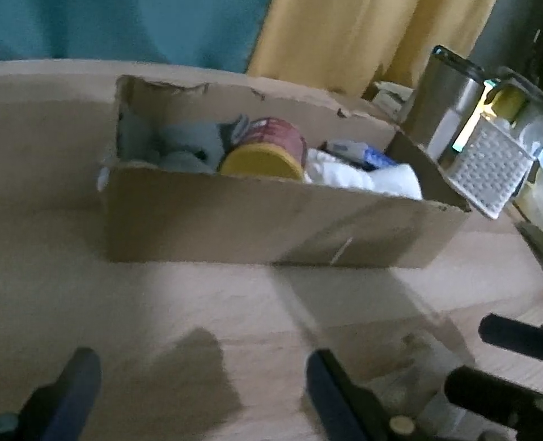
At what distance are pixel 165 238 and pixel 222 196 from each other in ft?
0.134

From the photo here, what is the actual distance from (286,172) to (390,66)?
1.918 ft

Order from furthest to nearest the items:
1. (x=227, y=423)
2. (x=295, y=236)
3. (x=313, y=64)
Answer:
(x=313, y=64)
(x=295, y=236)
(x=227, y=423)

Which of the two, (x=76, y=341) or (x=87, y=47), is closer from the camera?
(x=76, y=341)

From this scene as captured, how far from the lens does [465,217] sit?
0.789 ft

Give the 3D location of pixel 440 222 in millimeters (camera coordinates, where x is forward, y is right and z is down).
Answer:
(233, 123, -2)

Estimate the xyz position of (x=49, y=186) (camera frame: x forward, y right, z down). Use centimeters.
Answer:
(20.9, -15.3, -2.9)

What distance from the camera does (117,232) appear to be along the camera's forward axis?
164 millimetres

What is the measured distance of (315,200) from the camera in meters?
0.182

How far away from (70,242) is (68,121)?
16.1 centimetres

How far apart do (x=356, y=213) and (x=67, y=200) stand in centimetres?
18.5

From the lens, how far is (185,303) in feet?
0.590

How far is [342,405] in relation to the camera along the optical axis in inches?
3.33

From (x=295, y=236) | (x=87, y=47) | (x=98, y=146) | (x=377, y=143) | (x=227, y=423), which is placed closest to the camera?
(x=227, y=423)

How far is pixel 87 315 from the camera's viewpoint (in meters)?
0.152

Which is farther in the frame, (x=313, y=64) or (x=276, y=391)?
(x=313, y=64)

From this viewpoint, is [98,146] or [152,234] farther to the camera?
[98,146]

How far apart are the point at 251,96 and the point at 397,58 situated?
52.7cm

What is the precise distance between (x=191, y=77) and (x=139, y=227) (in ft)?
1.156

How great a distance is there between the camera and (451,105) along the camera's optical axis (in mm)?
413

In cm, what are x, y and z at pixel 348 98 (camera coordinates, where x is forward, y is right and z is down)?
(60.2, 14.7, -22.2)

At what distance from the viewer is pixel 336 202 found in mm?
187

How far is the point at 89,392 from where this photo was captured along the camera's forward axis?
0.086 meters
